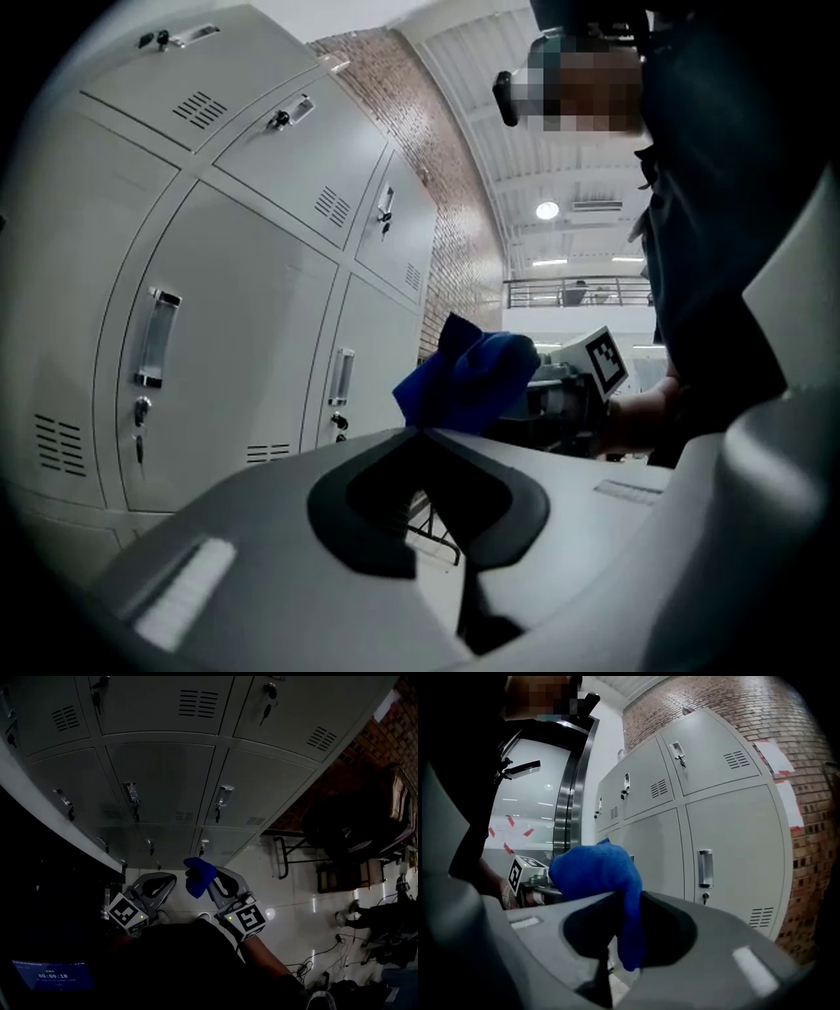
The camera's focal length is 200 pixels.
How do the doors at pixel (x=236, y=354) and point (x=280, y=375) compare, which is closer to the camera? doors at pixel (x=236, y=354)
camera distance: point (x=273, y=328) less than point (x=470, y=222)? yes
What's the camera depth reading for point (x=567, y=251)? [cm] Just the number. 458.2
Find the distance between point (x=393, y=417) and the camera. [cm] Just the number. 47.9
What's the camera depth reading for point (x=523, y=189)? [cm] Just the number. 367.7
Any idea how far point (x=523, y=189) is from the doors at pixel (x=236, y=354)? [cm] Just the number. 550.3
